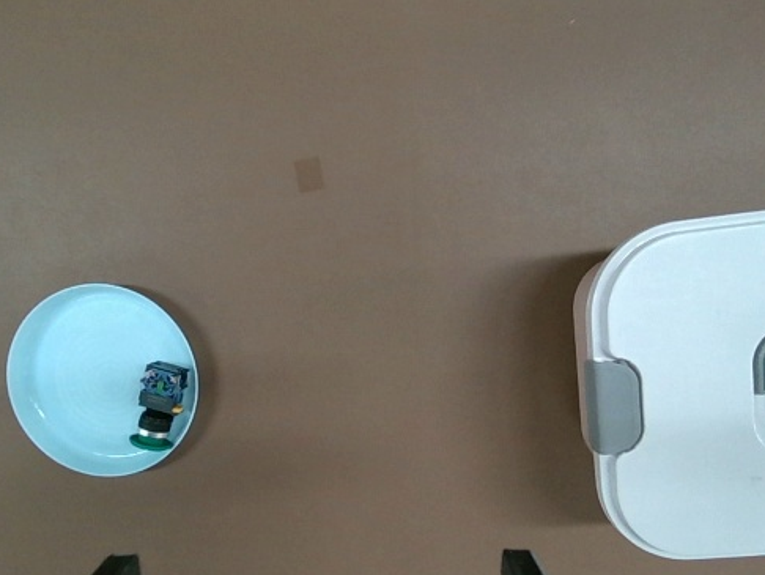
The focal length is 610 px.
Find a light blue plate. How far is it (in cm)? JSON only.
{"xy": [84, 345], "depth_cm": 58.9}
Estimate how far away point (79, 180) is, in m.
0.572
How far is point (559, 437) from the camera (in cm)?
57.4
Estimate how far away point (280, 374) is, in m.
0.583
